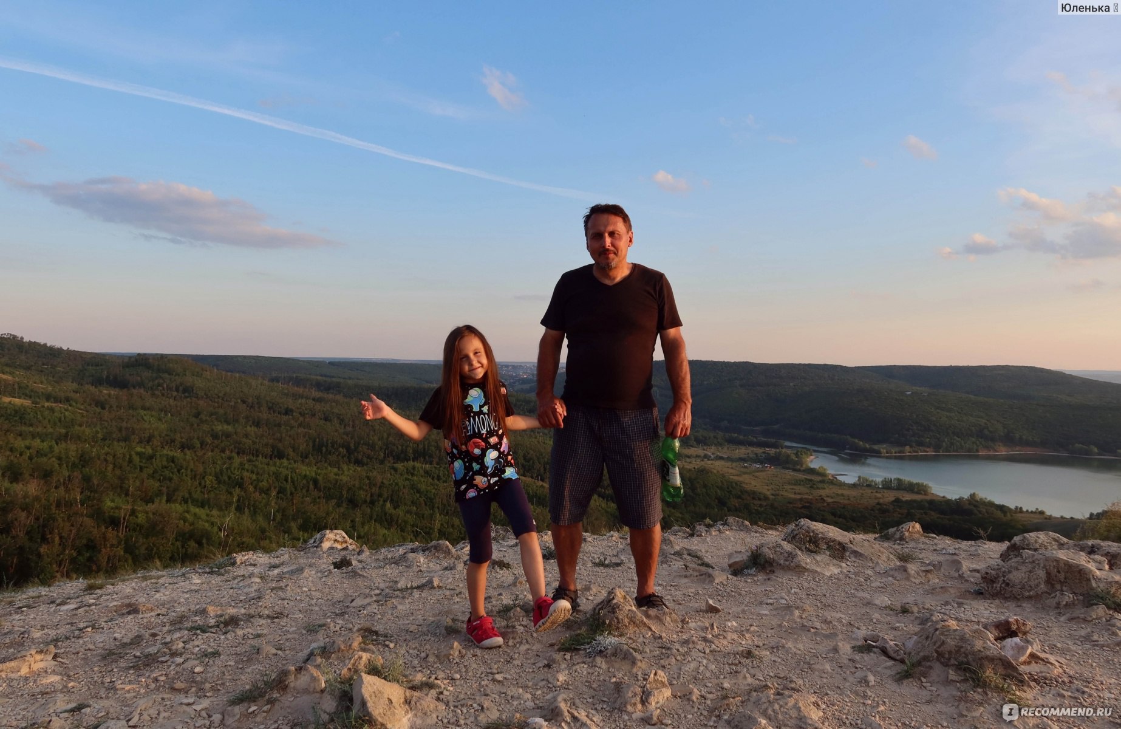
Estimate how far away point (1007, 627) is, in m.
3.574
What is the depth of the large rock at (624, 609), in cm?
367.4
